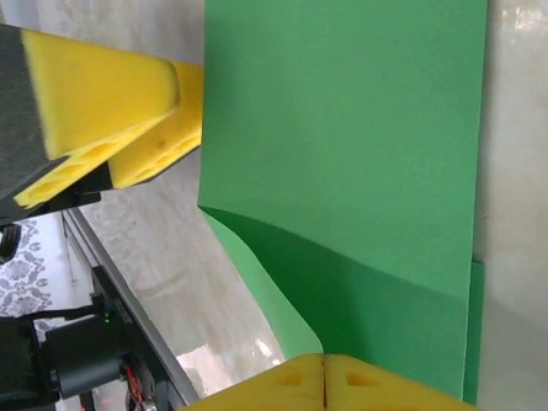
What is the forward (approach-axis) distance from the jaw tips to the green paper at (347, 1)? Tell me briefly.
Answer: 6 cm.
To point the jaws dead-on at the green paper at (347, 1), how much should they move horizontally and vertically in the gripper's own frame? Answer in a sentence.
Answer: Shift 1 cm right and 6 cm up.
